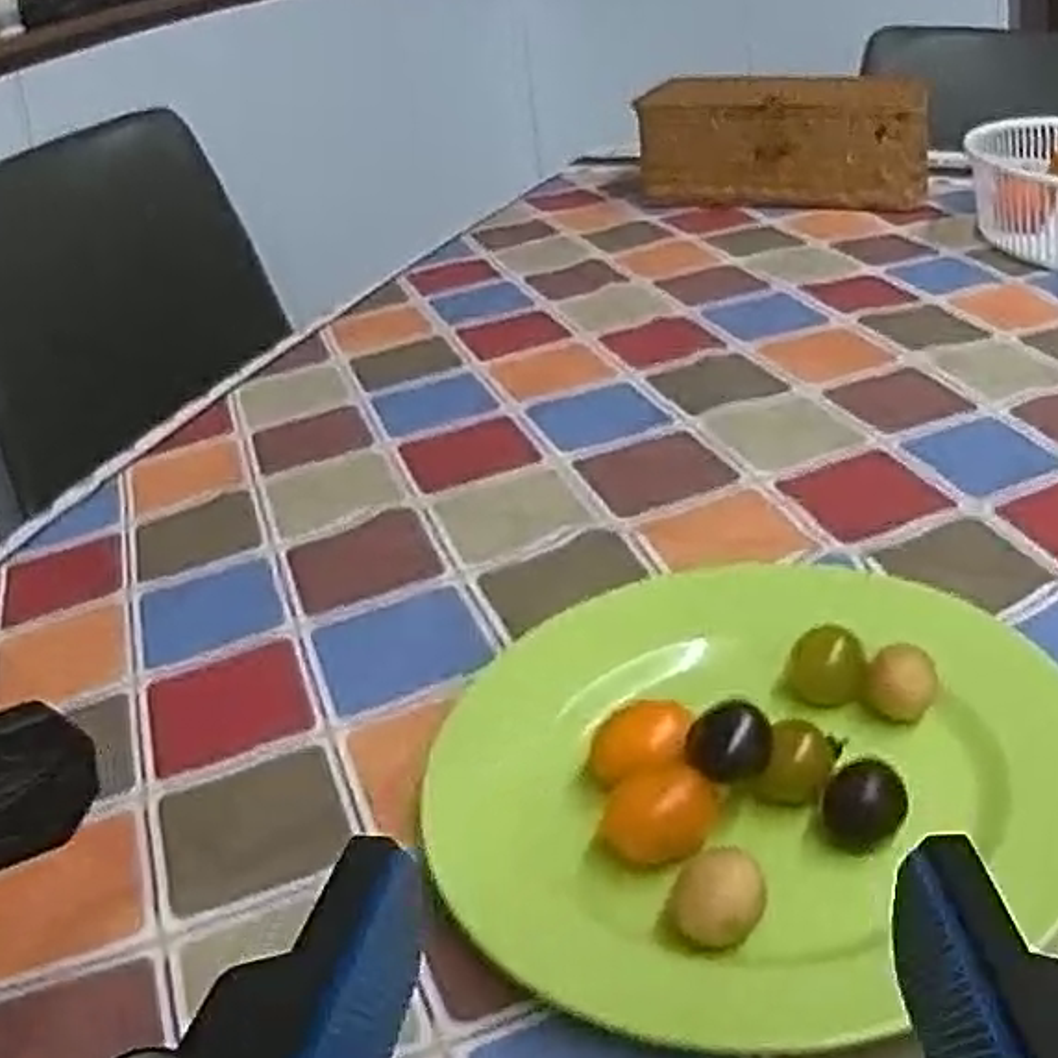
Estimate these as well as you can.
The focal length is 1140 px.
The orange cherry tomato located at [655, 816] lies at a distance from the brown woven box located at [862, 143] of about 0.733 m.
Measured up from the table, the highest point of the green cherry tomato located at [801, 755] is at 0.027 m.
